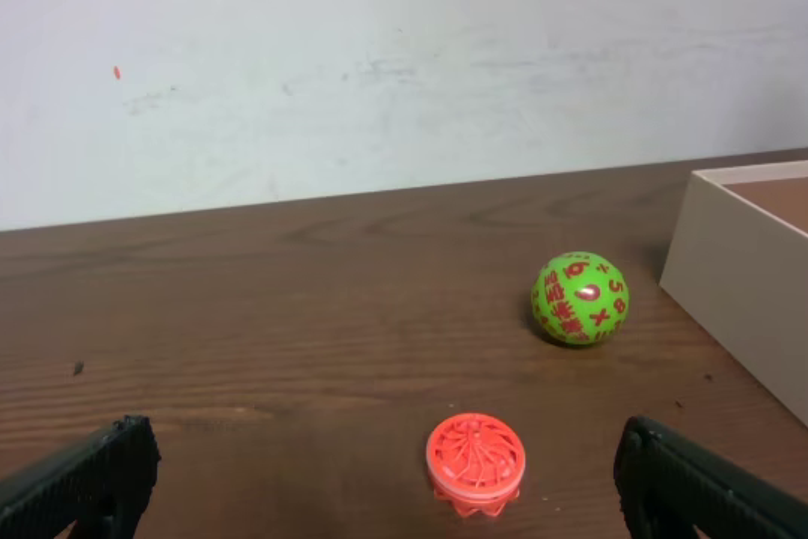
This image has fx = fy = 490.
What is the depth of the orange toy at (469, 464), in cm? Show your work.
Physical size: about 5.0 cm
Opposite edges: (428, 464), (524, 464)
Size in pixels = 524 - 428 = 96 px
Depth = focal length * physical size / size in pixels = 490 * 5.0 / 96 = 25.5 cm
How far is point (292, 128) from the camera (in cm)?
55.1
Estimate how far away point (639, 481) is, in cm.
8.7
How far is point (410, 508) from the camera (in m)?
0.26
